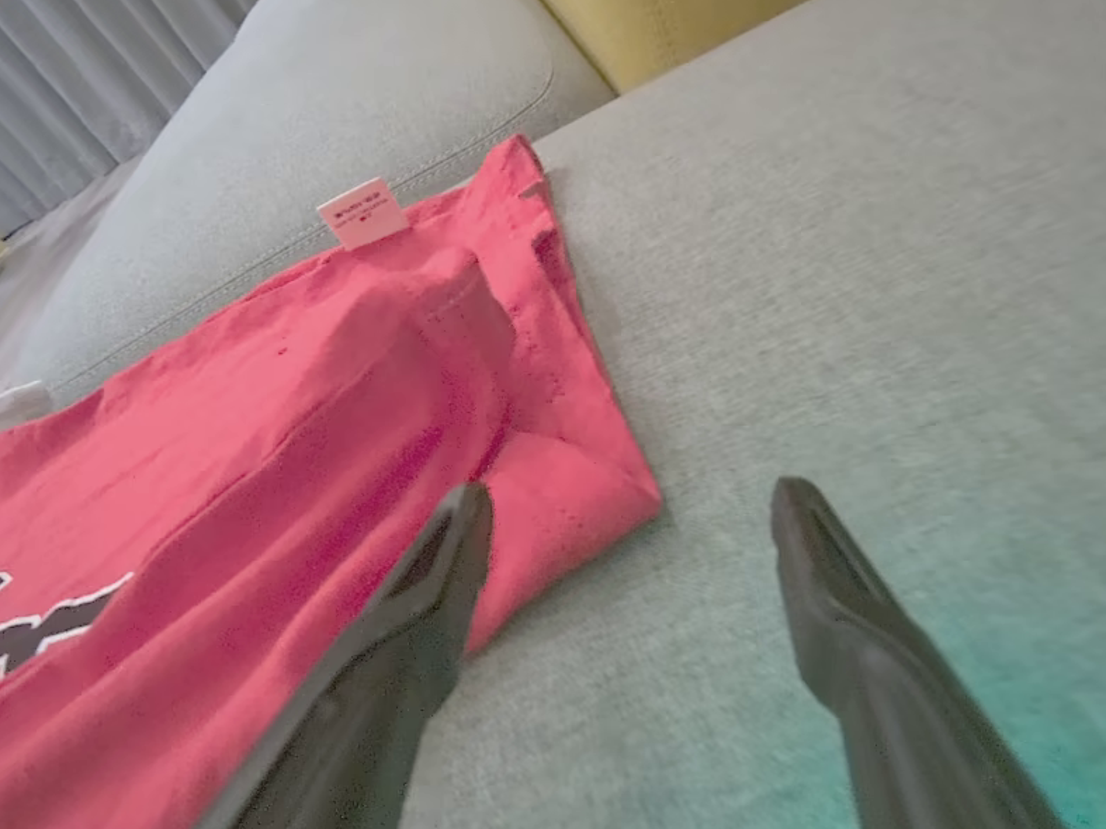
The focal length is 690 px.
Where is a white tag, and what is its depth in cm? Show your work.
Position in the image: (361, 214)
Endpoints: (333, 232), (396, 200)
Size in pixels = √((396 - 333)² + (232 - 200)²) = 71 px
Physical size ≈ 2.8 cm
Depth = focal length · physical size / size in pixels = 690 · 2.8 / 71 = 27.2 cm
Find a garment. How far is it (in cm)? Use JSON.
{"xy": [18, 684], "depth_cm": 16.2}
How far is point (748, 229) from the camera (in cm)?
19.5
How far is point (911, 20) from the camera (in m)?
0.25
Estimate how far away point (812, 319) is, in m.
0.16
